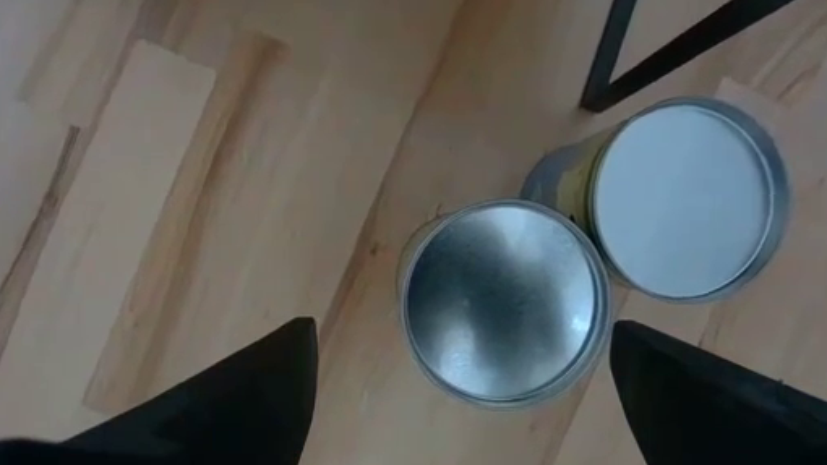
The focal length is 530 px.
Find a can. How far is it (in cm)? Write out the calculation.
Location: (670, 187)
Endpoints: (606, 266), (741, 110)
Apparent size = sqrt((741 - 606)**2 + (266 - 110)**2) = 206 px
True size ~ 7.0 cm
Depth = focal length * true size / apparent size = 530 * 7.0 / 206 = 18.0 cm
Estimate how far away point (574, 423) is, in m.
0.272
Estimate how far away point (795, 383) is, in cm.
28.1
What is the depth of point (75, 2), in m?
0.246
